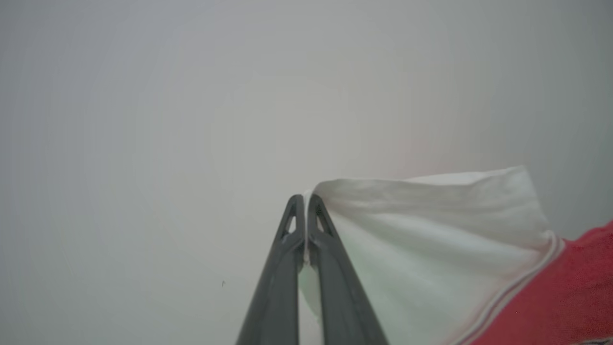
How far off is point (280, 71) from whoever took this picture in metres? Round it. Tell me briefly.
That's 0.41 m.
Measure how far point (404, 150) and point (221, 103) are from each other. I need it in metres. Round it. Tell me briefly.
Estimated: 0.34 m.
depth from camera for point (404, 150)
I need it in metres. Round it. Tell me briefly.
I'd estimate 0.43 m.
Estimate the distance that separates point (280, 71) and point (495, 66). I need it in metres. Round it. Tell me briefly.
Somewhere around 0.38 m.
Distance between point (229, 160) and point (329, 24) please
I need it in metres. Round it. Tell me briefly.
Roughly 0.30 m in a straight line.
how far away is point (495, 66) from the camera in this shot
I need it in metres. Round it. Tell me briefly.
Somewhere near 0.39 m.
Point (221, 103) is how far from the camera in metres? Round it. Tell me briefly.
About 0.40 m from the camera.
